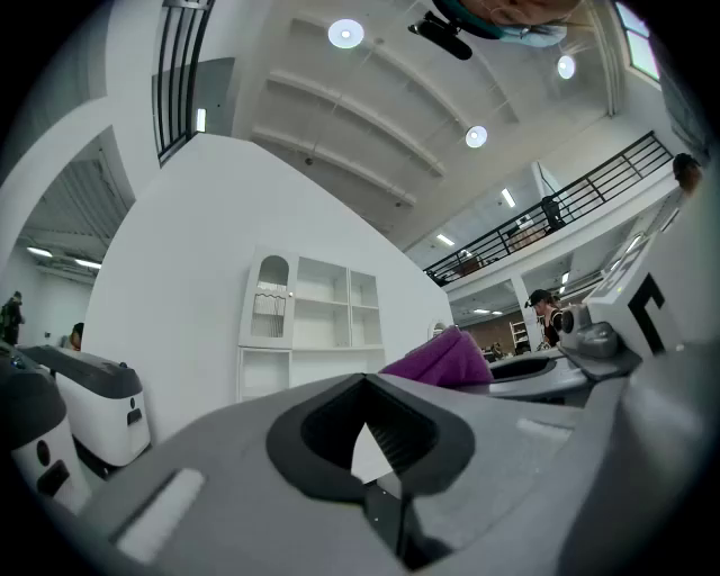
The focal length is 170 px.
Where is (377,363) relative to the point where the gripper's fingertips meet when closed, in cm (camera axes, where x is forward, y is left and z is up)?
(120.7, -10.8, -55.0)

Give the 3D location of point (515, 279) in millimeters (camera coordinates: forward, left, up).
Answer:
(3044, -3408, 235)

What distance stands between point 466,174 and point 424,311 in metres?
4.74

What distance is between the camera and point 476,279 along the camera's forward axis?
3804mm

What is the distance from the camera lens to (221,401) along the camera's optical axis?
75.3cm

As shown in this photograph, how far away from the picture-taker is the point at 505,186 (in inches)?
134.07

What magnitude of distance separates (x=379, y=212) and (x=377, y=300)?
4.85 m

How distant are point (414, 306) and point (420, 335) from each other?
366 mm

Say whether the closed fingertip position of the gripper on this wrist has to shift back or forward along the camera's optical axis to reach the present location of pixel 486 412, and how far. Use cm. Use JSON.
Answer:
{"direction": "back", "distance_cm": 5.7}

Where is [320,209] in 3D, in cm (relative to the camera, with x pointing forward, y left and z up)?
(176.3, 48.0, 89.7)

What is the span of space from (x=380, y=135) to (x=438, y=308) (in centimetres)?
454.3

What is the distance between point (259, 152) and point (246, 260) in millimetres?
1591

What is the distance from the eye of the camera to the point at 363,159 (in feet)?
13.57

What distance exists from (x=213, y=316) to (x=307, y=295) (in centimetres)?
71.1

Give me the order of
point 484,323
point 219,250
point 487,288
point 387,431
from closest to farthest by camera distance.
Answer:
point 387,431
point 219,250
point 487,288
point 484,323

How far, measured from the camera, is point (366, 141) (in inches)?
144.19

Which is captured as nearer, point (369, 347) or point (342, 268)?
point (369, 347)

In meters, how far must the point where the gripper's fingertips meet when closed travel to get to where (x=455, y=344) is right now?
0.07

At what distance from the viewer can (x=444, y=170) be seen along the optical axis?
440.2cm

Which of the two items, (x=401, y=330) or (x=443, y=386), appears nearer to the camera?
(x=443, y=386)

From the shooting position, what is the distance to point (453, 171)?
14.203 feet

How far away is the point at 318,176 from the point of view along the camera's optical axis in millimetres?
4102

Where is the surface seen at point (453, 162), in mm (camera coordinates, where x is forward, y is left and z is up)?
(4153, -2801, 3947)

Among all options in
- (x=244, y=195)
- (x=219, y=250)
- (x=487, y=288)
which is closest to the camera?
(x=219, y=250)

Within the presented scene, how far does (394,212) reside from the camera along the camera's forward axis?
5.54 m

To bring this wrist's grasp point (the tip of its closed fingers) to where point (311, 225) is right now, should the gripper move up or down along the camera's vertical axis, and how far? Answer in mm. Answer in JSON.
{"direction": "up", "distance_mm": 706}

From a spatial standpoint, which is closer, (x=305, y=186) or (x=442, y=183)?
(x=305, y=186)
